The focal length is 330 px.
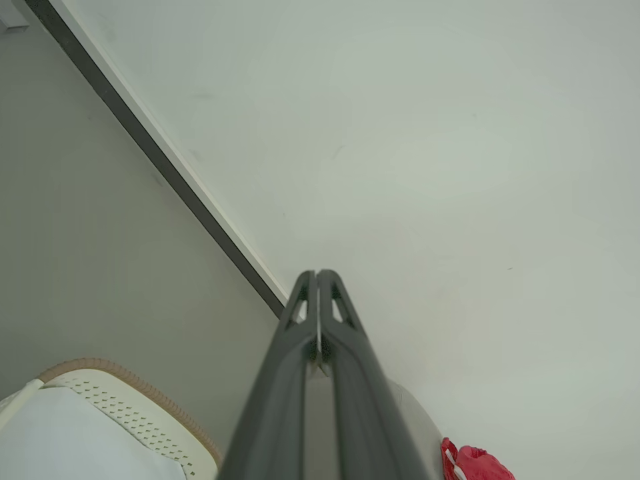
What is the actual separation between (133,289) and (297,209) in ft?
1.187

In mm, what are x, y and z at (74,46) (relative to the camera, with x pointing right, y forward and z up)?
(-459, 587, 364)

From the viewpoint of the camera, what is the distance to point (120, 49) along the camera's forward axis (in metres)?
0.590

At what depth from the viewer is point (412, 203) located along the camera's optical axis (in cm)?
68.2

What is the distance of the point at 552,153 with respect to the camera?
593mm

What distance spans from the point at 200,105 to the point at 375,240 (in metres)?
0.456

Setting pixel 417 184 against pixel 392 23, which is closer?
pixel 392 23

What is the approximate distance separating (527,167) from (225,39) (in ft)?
1.934

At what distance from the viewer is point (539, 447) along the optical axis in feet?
3.604

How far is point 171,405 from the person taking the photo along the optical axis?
15.35 inches

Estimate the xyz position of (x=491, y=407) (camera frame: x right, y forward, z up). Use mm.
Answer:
(546, 1013, -536)

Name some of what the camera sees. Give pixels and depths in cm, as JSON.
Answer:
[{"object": "basket", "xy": [108, 409], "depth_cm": 38.4}]

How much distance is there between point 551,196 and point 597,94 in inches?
7.27

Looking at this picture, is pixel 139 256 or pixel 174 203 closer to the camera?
pixel 139 256

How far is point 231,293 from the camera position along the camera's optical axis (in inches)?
31.14

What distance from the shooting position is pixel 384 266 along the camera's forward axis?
0.778 meters

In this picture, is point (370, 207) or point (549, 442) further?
point (549, 442)

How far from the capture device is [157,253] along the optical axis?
2.101 feet
